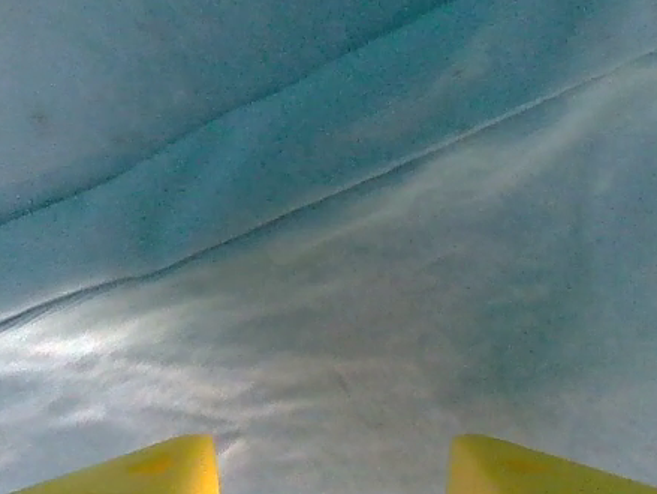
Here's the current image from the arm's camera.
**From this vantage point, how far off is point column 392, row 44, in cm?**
7.4

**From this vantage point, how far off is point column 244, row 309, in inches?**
3.9

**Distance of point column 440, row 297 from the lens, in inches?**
3.7

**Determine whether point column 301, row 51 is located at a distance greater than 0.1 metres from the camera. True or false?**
False

